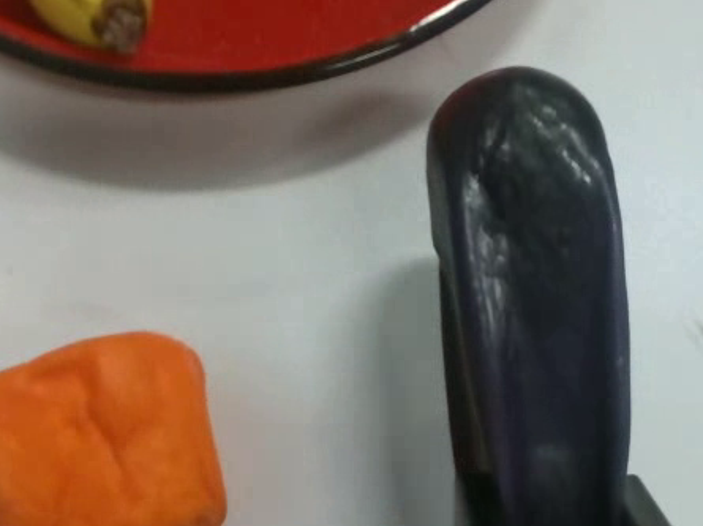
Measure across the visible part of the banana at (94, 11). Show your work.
Actual span: about 3.0 cm
Edge pixels: (35, 11), (150, 11)
Apparent span = 150 - 35 = 115 px
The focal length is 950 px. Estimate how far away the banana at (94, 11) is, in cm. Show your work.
Distance from the camera = focal length * actual span / apparent span = 950 * 3.0 / 115 = 24.8 cm
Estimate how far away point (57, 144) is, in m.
0.28
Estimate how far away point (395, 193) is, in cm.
28.1
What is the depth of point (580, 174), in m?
0.18
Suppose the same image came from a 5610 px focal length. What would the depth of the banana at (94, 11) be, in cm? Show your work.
Distance from the camera = focal length * actual span / apparent span = 5610 * 3.0 / 115 = 146.3 cm
